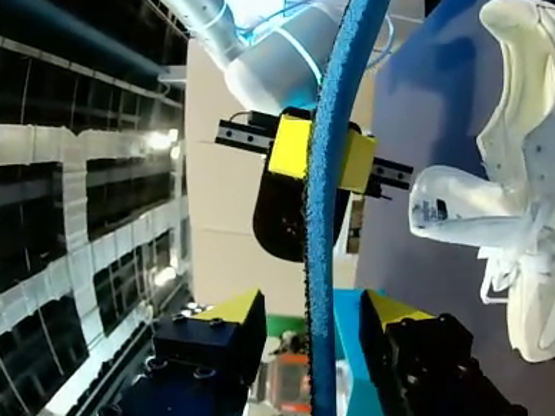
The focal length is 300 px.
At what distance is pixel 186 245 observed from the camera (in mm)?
7673

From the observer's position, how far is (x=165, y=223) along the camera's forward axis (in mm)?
7469

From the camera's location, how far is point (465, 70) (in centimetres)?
35.7

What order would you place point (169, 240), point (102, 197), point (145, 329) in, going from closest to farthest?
1. point (102, 197)
2. point (145, 329)
3. point (169, 240)

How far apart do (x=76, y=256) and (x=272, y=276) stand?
13.997ft

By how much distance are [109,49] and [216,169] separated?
169.62 inches

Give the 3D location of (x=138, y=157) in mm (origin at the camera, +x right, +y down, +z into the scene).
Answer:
(-3275, -1081, 6462)

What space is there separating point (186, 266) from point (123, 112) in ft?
13.785

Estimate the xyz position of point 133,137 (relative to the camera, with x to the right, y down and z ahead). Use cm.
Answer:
(-329.5, -149.0, 618.3)

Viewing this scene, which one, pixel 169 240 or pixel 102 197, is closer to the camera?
pixel 102 197

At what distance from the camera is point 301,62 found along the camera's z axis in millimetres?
319

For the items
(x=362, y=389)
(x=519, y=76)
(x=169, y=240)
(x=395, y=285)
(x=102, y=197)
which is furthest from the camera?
(x=169, y=240)

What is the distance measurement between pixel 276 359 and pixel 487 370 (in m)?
3.694

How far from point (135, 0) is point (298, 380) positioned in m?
7.177

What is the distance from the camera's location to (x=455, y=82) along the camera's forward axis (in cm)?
39.2

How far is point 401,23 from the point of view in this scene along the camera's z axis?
183.2 cm

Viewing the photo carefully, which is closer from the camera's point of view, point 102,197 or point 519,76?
point 519,76

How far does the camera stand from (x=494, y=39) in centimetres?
27.3

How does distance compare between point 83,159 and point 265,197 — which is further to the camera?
point 83,159

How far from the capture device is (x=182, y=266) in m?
7.738

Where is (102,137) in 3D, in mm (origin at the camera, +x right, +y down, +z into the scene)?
(-3517, -1273, 5169)

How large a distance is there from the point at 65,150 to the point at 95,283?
103.74 inches

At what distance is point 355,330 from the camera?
1.704 ft
